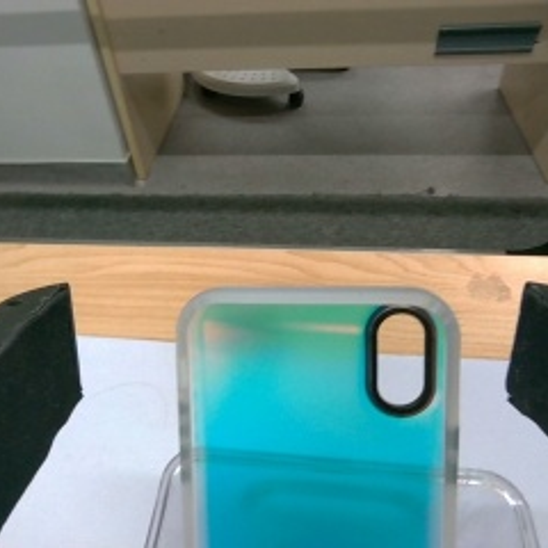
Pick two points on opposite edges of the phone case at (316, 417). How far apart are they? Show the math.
Physical size ≈ 7.6 cm
Edges: (181, 417), (457, 417)
Size in the image = 457 - 181 = 276 px
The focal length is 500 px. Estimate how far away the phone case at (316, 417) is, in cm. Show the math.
Depth = focal length × physical size / size in the image = 500 × 7.6 / 276 = 13.8 cm
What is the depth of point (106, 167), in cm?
147.0
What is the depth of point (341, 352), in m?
0.13
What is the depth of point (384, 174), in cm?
144.1
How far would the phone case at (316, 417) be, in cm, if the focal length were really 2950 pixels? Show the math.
Depth = focal length × physical size / size in the image = 2950 × 7.6 / 276 = 81.2 cm
